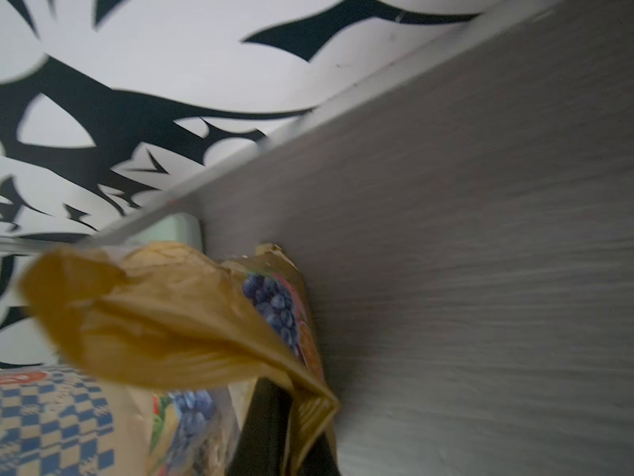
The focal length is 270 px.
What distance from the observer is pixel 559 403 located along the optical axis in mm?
148

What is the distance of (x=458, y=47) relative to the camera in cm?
21.5

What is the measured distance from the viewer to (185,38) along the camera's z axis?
21.0 cm

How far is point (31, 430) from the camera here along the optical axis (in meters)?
0.20

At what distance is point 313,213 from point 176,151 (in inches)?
9.02

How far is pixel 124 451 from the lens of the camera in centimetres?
21.8

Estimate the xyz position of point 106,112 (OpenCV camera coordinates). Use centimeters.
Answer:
(-22.9, -12.7, 27.5)

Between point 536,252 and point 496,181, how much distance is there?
0.05 meters

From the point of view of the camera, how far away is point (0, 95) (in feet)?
0.79

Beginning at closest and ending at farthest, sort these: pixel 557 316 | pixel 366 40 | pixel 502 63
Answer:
pixel 557 316 < pixel 502 63 < pixel 366 40

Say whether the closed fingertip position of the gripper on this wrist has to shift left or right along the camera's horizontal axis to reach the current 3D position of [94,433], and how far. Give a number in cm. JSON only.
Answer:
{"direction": "left", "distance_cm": 18.5}

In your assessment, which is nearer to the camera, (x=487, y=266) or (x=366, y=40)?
(x=487, y=266)

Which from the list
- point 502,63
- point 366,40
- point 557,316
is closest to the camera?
point 557,316

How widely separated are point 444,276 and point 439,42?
0.18 metres

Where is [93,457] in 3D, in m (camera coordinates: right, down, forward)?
(-0.183, 0.169, 0.205)

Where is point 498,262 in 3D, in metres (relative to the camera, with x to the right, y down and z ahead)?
(0.111, 0.014, 0.171)

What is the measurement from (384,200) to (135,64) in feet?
0.80

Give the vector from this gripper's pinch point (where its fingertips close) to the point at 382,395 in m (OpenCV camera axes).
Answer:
(0.054, 0.057, 0.104)

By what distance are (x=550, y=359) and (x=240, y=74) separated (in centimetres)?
30.1

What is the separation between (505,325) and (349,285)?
0.10 metres

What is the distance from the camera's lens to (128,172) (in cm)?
38.9

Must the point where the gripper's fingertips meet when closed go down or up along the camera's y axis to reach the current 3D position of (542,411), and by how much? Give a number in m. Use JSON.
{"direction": "down", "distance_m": 0.037}

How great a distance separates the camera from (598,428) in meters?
0.14

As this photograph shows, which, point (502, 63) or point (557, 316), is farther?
point (502, 63)

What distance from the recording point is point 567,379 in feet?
0.49

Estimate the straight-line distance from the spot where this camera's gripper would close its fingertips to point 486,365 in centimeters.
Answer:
13.2

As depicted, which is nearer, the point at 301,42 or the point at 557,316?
the point at 557,316
